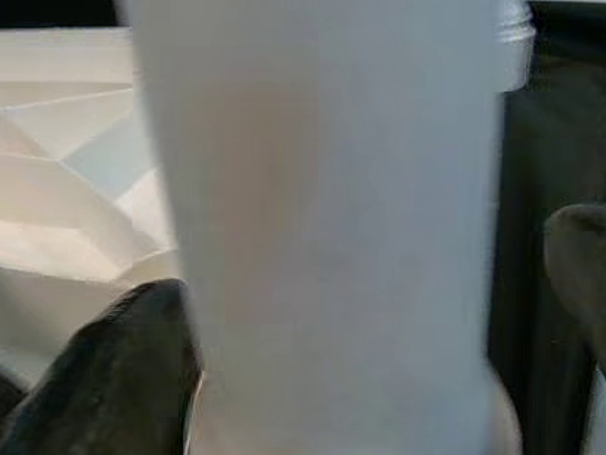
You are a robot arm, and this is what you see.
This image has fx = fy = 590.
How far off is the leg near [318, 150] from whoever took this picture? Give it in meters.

Roughly 0.058m.

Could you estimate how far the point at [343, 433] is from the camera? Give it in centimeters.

Around 7.4cm.

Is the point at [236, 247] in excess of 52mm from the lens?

Yep.

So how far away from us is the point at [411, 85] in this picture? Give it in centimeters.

Somewhere near 5.6cm.

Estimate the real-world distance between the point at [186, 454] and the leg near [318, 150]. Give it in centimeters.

~5.3cm

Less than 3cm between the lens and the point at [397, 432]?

Nope.

